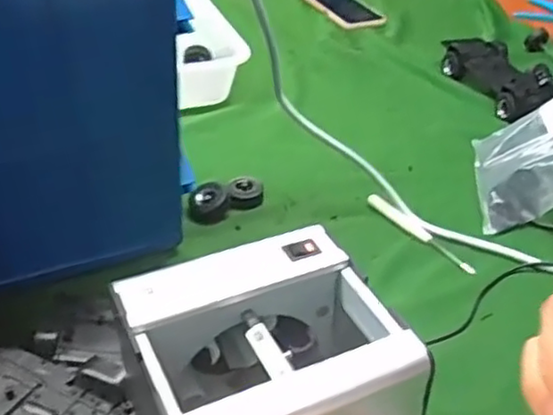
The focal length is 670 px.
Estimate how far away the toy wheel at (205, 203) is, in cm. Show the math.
Opposite edges: (208, 182), (208, 225)
Actual size: about 4.1 cm
Size in the image = 225 - 182 = 43 px
Distance = focal length * actual size / size in the image = 670 * 4.1 / 43 = 63.9 cm
